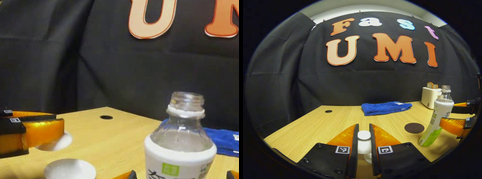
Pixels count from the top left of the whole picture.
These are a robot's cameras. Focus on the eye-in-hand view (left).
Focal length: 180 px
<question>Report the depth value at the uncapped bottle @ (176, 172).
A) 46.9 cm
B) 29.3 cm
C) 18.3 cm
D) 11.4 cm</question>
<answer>D)</answer>
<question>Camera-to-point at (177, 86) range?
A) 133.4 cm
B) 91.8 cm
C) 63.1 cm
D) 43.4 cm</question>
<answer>C)</answer>
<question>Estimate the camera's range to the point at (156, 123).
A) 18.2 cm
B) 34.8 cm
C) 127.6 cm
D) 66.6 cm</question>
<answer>D)</answer>
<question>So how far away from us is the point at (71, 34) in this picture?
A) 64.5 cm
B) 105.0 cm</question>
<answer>B)</answer>
